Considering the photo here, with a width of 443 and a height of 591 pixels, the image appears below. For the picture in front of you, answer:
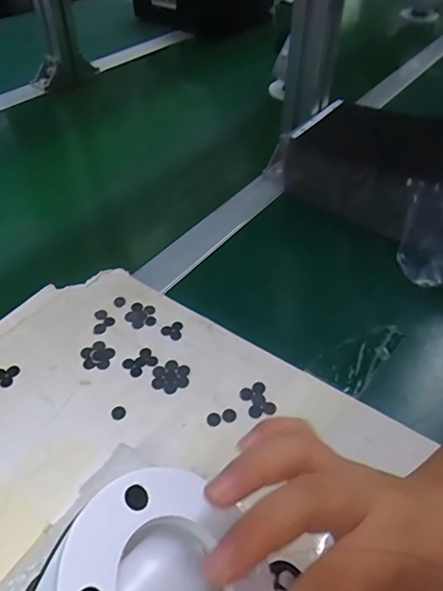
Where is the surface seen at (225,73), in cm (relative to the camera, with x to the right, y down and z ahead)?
(1.4, -72.0, 153.6)

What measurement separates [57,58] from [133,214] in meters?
1.294

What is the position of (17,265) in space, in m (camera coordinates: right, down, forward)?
(-0.481, -0.072, 1.148)

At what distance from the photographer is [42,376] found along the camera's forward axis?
0.379 meters

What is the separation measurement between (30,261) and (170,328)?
84.6cm

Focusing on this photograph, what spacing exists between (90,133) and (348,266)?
59.0 cm

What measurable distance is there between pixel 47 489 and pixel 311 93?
1.558ft

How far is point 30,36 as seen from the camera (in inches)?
34.49

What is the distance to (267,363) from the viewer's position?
392mm

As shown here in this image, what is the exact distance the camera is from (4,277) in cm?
115.0

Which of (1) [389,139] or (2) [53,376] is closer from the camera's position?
(2) [53,376]

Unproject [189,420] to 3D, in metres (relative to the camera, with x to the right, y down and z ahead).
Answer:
(-0.023, 0.091, 0.354)

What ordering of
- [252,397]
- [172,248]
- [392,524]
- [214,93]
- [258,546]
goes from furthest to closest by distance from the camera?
[214,93] → [172,248] → [252,397] → [392,524] → [258,546]

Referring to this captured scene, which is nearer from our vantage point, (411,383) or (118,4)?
(411,383)

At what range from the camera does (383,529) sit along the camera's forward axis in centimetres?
18.3

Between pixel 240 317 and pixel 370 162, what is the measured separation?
246mm

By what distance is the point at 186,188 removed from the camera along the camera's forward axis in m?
1.954

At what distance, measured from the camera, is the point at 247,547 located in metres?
0.162

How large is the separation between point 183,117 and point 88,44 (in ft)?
2.466

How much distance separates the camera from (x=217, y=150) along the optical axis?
5.943ft

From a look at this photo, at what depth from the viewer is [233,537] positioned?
0.162 metres

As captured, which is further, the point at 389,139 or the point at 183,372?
the point at 389,139

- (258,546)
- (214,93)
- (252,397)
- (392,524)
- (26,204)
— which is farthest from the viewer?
(214,93)
